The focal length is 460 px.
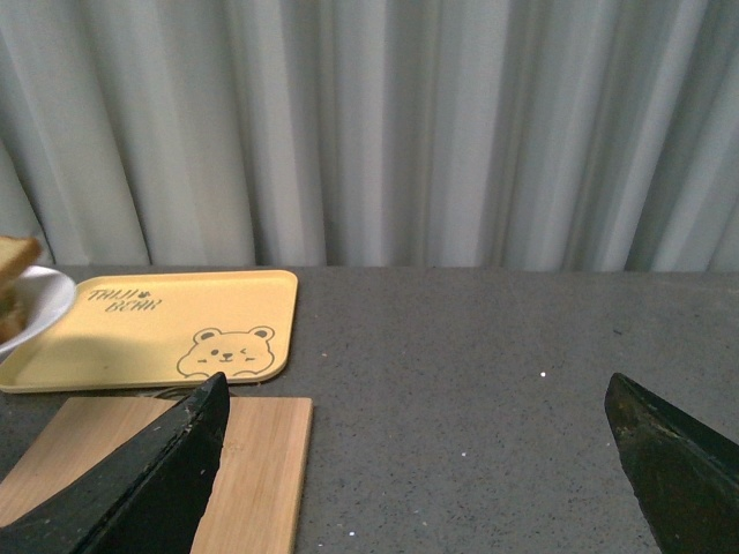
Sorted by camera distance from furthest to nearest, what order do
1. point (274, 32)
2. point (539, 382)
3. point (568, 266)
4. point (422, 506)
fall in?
point (568, 266) > point (274, 32) > point (539, 382) > point (422, 506)

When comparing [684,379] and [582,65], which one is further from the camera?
[582,65]

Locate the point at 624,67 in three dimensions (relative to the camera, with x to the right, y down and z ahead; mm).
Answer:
(325, -275, 582)

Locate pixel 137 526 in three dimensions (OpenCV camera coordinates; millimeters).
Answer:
(-35, 37, 68)

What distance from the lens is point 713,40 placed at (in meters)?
0.559

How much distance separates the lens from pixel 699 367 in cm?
50.4

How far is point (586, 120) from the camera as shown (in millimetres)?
595

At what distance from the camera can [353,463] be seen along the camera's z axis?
15.51 inches

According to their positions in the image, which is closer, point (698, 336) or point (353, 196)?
point (698, 336)

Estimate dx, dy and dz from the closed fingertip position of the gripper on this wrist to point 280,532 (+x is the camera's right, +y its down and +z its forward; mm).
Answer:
(-71, 151, 217)

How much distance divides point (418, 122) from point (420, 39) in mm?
105

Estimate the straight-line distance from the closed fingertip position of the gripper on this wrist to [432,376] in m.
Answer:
0.400

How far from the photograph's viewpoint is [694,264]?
69.1 centimetres

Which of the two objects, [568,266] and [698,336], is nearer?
[698,336]

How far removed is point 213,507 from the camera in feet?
1.121

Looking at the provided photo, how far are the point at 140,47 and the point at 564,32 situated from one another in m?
0.514

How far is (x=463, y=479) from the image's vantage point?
381 millimetres

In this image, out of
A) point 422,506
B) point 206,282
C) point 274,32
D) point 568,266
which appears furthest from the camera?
point 568,266

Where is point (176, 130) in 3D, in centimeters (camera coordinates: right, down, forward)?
(-25.0, -19.5, 58.9)

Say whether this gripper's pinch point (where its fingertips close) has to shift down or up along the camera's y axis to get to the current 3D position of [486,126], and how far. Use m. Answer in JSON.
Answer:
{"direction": "up", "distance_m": 0.229}

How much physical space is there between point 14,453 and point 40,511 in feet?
1.489

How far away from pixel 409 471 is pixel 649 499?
1.063ft

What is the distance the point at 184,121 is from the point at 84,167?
0.157m

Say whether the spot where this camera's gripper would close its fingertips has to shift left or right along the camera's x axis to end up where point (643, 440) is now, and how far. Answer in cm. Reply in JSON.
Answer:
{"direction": "right", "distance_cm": 4.4}

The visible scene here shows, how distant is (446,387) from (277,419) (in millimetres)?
174

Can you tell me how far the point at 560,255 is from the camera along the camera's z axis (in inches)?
27.59

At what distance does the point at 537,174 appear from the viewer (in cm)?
65.8
